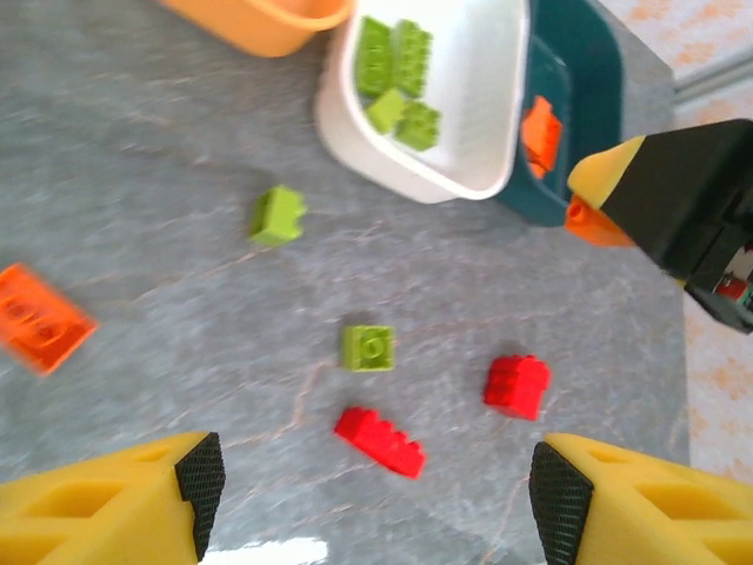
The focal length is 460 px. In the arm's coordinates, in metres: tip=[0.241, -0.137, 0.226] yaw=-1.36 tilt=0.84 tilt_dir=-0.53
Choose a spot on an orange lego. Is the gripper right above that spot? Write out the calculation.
Orange lego: at (41, 318)
Going straight down, the gripper lands at: (155, 386)
Gap right in the picture ≈ -0.057 m
Gap up in the picture ≈ 0.038 m
Picture right, in the arm's axes = (cos(yaw), sin(yaw)) = (cos(-1.36), sin(-1.36)) = (0.209, -0.978)
Picture up, in the arm's axes = (-sin(yaw), cos(yaw)) = (0.978, 0.209)
Move = gap right × picture right + gap up × picture up = -0.057 × (0.209, -0.978) + 0.038 × (0.978, 0.209) = (0.025, 0.064) m
Goal = tip + move = (0.241, -0.137) + (0.025, 0.064) = (0.266, -0.073) m
Distance to move = √(0.025² + 0.064²) = 0.069 m
Lined up (within 0.02 m)? 0.069 ≥ 0.02, so no
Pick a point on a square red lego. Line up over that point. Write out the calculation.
Square red lego: at (518, 385)
Going straight down, the gripper lands at: (155, 386)
Gap right in the picture ≈ 0.288 m
Gap up in the picture ≈ -0.013 m
Picture right, in the arm's axes = (cos(yaw), sin(yaw)) = (cos(-1.36), sin(-1.36)) = (0.209, -0.978)
Picture up, in the arm's axes = (-sin(yaw), cos(yaw)) = (0.978, 0.209)
Move = gap right × picture right + gap up × picture up = 0.288 × (0.209, -0.978) + (-0.013) × (0.978, 0.209) = (0.047, -0.284) m
Goal = tip + move = (0.241, -0.137) + (0.047, -0.284) = (0.288, -0.421) m
Distance to move = √(0.047² + (-0.284)²) = 0.288 m
Lined up already (within 0.02 m)? 0.288 ≥ 0.02, so no
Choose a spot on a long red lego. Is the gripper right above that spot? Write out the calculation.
Long red lego: at (379, 441)
Going straight down, the gripper lands at: (155, 386)
Gap right in the picture ≈ 0.139 m
Gap up in the picture ≈ -0.043 m
Picture right, in the arm's axes = (cos(yaw), sin(yaw)) = (cos(-1.36), sin(-1.36)) = (0.209, -0.978)
Picture up, in the arm's axes = (-sin(yaw), cos(yaw)) = (0.978, 0.209)
Move = gap right × picture right + gap up × picture up = 0.139 × (0.209, -0.978) + (-0.043) × (0.978, 0.209) = (-0.013, -0.145) m
Goal = tip + move = (0.241, -0.137) + (-0.013, -0.145) = (0.228, -0.282) m
Distance to move = √((-0.013)² + (-0.145)²) = 0.146 m
Lined up (within 0.02 m)? 0.146 ≥ 0.02, so no
